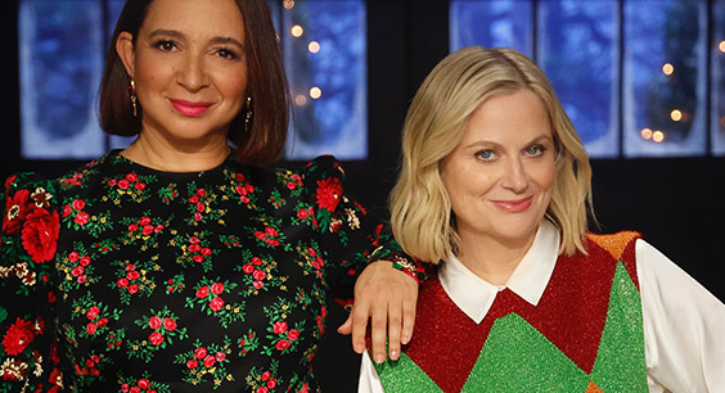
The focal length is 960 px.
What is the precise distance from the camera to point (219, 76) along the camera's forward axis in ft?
5.42

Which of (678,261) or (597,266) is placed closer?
(597,266)

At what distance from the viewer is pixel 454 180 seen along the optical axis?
168cm

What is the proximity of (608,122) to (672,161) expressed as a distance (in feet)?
0.87

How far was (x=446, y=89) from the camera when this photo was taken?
1.68 meters

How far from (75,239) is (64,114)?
1.80 meters

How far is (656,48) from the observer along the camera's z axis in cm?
340

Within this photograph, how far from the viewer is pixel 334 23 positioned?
3350mm

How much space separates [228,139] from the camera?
186 cm

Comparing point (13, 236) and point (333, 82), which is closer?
point (13, 236)

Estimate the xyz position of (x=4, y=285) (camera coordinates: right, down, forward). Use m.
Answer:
(-0.56, 0.14, 1.53)

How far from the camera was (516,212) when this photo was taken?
163 centimetres

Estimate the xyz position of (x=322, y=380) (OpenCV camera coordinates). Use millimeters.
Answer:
(-142, 648, 3387)

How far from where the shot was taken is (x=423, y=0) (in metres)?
3.30

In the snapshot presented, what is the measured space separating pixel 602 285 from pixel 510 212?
223mm

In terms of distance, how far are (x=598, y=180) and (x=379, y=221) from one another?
1.70 metres

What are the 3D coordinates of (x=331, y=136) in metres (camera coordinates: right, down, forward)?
(-0.11, -0.21, 3.39)

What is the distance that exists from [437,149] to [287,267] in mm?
336

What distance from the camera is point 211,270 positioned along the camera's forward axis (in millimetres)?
1639

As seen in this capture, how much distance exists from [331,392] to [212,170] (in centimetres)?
178

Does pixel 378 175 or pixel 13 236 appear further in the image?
pixel 378 175
